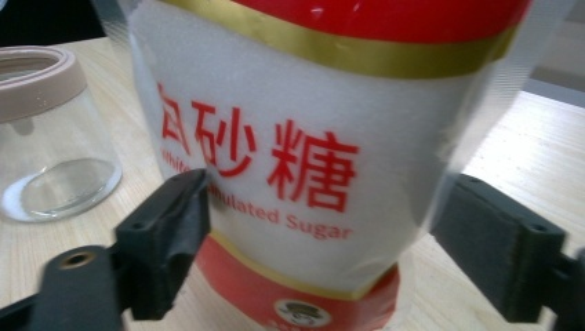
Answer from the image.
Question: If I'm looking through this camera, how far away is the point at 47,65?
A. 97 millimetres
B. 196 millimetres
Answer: B

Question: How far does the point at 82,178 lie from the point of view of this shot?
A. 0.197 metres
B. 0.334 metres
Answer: A

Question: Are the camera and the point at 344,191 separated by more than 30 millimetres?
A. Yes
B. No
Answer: A

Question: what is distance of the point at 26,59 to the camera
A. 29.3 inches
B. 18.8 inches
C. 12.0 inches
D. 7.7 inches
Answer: D

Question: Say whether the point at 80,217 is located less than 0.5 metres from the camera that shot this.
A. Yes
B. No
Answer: A

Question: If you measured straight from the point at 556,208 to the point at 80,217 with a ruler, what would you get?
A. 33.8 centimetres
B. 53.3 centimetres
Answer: A

